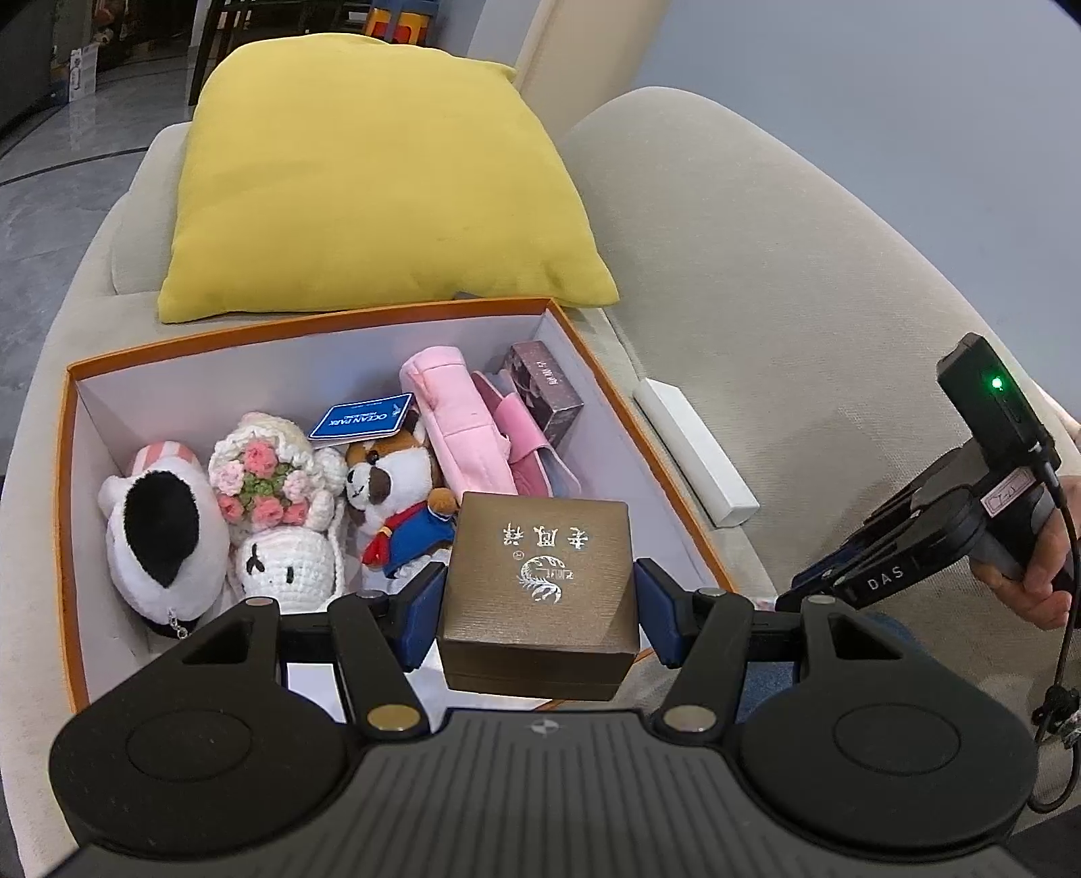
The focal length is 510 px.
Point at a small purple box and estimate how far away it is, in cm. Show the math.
Position in the image: (544, 392)
Edges: (515, 343), (570, 428)
Size in the image = sqrt((570 - 515)^2 + (428 - 343)^2) = 101 px
Actual size ≈ 6.2 cm
Distance from the camera = focal length * actual size / size in the image = 510 * 6.2 / 101 = 31.3 cm
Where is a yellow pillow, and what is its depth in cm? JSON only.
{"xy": [379, 182], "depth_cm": 37.0}
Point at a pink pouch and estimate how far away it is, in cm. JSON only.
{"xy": [453, 419], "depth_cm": 27.1}
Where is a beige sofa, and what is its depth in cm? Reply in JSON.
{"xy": [776, 269], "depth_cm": 41.6}
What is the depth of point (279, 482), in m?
0.230
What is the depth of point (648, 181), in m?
0.534
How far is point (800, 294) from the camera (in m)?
0.397
